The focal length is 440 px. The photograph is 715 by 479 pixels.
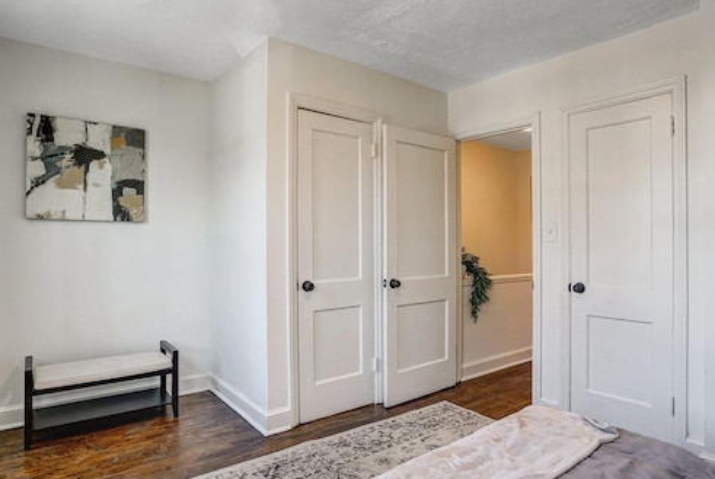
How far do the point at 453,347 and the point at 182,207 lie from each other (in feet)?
8.41

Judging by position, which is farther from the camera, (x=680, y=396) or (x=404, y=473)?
(x=680, y=396)

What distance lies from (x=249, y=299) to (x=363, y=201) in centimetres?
107

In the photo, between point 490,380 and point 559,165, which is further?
point 490,380

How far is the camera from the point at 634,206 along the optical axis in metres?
2.61

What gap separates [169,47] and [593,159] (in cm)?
299

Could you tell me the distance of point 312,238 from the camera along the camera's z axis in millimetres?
3097

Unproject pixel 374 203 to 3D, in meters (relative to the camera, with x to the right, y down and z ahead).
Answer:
(0.15, -0.28, 3.38)

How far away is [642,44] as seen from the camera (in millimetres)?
2562

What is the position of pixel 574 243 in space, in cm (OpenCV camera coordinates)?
(149, 3, 291)

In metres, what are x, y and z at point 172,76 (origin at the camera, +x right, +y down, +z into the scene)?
(-1.48, -1.33, 3.73)

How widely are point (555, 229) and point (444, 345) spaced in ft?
4.54

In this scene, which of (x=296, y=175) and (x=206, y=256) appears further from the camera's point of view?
(x=206, y=256)

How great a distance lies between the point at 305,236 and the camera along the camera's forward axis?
10.0ft

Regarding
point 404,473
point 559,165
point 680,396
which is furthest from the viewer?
point 559,165

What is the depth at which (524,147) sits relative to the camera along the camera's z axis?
16.8 ft

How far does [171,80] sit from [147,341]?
2082mm

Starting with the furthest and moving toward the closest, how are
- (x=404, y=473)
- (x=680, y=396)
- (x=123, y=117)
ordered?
(x=123, y=117)
(x=680, y=396)
(x=404, y=473)

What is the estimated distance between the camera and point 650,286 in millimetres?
2534

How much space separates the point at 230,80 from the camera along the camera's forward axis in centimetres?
352

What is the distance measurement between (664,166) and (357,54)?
214 cm

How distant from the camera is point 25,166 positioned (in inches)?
126

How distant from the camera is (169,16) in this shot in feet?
8.87
